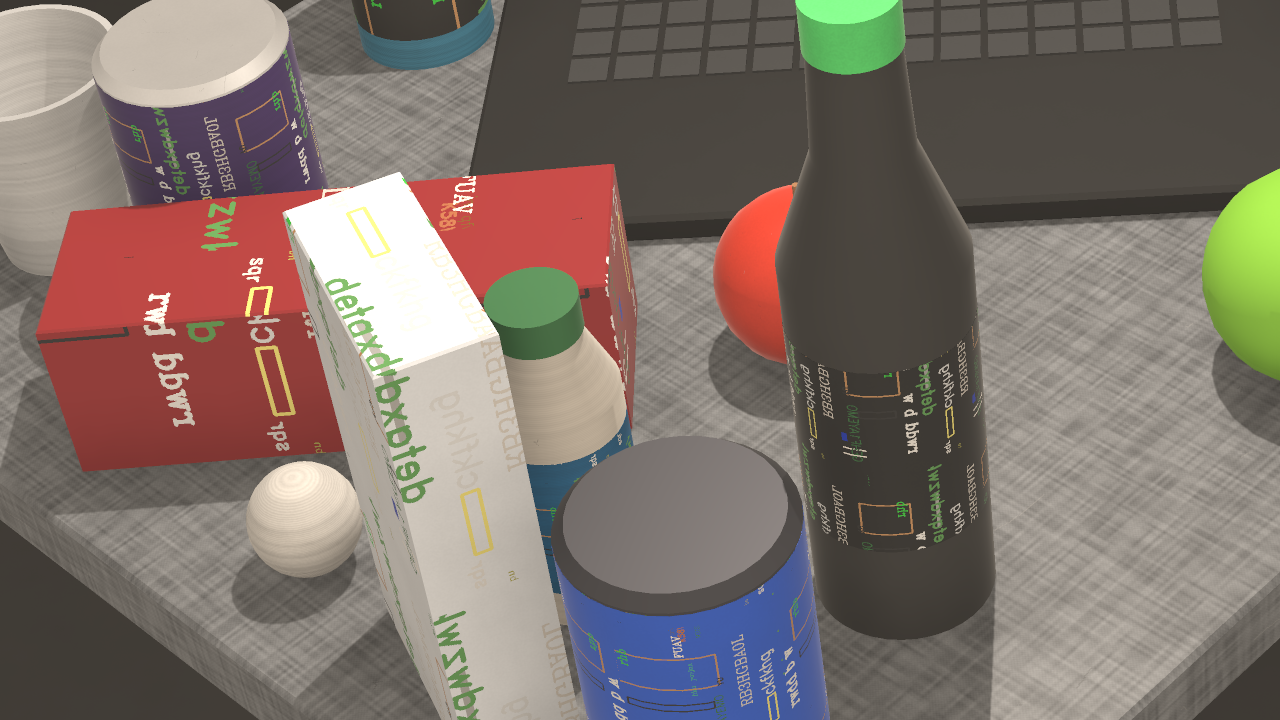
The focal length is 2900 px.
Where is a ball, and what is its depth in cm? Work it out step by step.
Location: (304, 519)
Edges: (289, 463), (317, 575)
Apparent span = √((317 − 289)² + (575 − 463)²) = 115 px
Physical span ≈ 3.9 cm
Distance = focal length × physical span ÷ apparent span = 2900 × 3.9 ÷ 115 = 98.3 cm
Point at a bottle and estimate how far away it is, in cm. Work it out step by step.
Location: (882, 343)
Edges: (782, 325), (977, 310)
Apparent span = √((977 − 782)² + (325 − 310)²) = 196 px
Physical span ≈ 5.9 cm
Distance = focal length × physical span ÷ apparent span = 2900 × 5.9 ÷ 196 = 87.3 cm
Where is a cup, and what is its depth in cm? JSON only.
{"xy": [54, 138], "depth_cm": 109.9}
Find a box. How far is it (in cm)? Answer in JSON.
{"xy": [433, 454], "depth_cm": 83.0}
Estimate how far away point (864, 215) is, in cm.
84.1
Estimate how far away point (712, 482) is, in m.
0.85
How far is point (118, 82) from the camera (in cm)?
105.0
